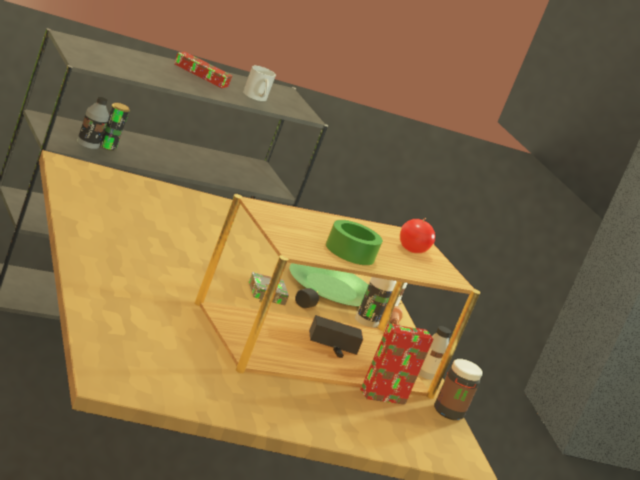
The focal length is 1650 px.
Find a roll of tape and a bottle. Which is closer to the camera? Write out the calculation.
Roll of tape: at (354, 242), depth ≈ 330.0 cm
Bottle: at (374, 302), depth ≈ 371.6 cm
Comparison: 330.0 < 371.6
Answer: roll of tape
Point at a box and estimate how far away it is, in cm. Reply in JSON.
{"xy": [260, 287], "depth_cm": 365.1}
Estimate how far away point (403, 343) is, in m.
3.35
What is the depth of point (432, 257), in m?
3.52
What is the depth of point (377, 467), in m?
3.17
